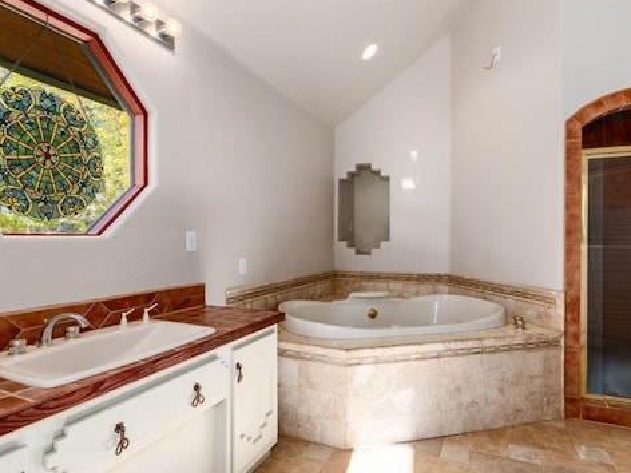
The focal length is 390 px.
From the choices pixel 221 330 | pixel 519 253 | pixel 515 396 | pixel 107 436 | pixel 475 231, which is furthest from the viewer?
pixel 475 231

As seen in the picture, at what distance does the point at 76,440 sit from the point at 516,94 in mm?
3273

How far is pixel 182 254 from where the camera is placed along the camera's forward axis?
209 centimetres

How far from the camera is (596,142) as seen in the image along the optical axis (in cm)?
262

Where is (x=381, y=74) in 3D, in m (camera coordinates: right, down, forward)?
(0.63, -1.54, 3.73)

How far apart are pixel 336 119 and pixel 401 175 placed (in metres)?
0.88

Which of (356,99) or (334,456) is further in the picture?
(356,99)

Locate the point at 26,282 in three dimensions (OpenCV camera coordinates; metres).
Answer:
(-1.05, 0.17, 1.39)

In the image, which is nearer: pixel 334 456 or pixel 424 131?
pixel 334 456

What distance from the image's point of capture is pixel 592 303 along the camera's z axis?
8.53 ft

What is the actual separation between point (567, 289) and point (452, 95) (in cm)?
214

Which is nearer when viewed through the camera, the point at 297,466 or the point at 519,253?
the point at 297,466

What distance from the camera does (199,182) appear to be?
2.22 meters

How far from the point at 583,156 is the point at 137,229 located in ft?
9.03

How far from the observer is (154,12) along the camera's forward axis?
179 cm

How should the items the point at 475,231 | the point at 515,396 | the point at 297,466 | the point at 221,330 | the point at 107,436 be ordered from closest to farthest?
the point at 107,436 < the point at 221,330 < the point at 297,466 < the point at 515,396 < the point at 475,231

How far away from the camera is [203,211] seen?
7.38 feet

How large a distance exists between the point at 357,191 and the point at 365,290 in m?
1.11

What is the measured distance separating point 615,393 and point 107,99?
11.3ft

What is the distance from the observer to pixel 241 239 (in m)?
2.58

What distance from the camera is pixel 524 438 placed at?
2263 millimetres

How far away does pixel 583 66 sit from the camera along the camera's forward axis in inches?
99.4

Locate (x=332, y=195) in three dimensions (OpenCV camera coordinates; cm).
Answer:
(18, -43, 414)
